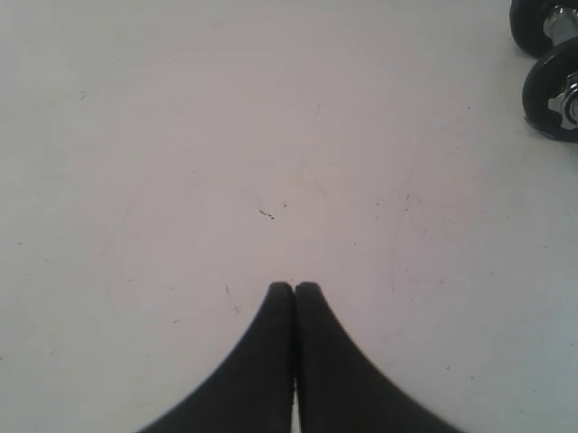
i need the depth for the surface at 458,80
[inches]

18.6 in

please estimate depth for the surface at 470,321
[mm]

254 mm

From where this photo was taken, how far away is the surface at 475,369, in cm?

23.3 cm

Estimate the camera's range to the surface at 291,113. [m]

0.420 m

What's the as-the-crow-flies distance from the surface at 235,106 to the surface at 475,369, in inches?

11.9 in

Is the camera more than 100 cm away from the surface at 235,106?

no

